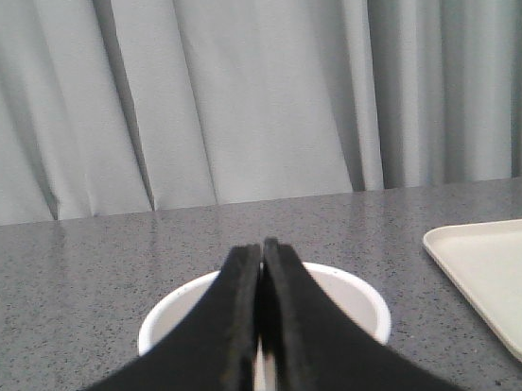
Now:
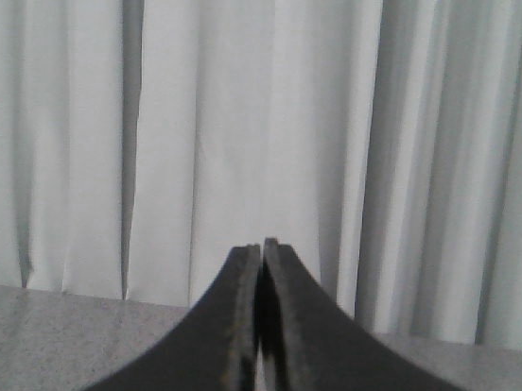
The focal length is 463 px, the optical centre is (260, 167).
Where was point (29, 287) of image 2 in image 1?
[61, 218]
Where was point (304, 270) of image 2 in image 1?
on the gripper
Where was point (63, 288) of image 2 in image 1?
[93, 212]
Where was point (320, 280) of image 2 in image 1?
[342, 151]
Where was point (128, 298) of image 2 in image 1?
[157, 208]
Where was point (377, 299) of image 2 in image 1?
[404, 156]
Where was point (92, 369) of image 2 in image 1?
[134, 272]
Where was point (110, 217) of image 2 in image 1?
[117, 135]
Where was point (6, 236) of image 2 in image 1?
[23, 176]
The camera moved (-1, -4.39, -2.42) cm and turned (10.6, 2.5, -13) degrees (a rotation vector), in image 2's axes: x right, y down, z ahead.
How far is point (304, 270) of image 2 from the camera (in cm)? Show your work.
In image 1: it moves with the camera, so can't triangulate
Depth ≈ 10.4 cm
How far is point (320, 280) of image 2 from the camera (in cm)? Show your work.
In image 1: (342, 151)
Lens distortion: small
Without the rotation = (342, 151) rotated by (-10.6, -2.5, 13) degrees = (314, 253)
Disparity in y = 253 − 280 = -27 px
Pixels from centre = 253 − 167 = 86 px
Depth = (focal length × move down − pixels from centre × move ahead) ÷ disparity = (463 × (-4.39) − 86 × (-2.42)) ÷ (-27) = (-2032.57 − (-208.12)) ÷ (-27) = -1824.45 ÷ (-27) = 67.6 cm
